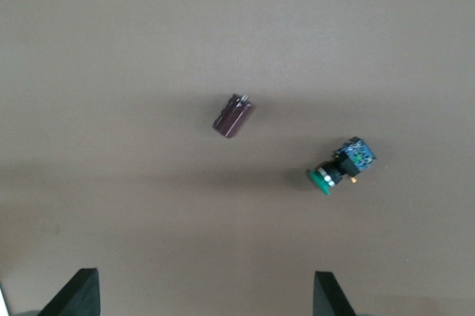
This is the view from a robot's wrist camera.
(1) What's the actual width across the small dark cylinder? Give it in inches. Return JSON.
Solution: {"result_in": 1.2}
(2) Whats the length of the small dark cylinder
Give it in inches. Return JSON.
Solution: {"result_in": 2.3}
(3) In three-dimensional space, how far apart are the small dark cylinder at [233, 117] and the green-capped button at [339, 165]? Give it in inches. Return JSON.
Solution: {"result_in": 5.8}
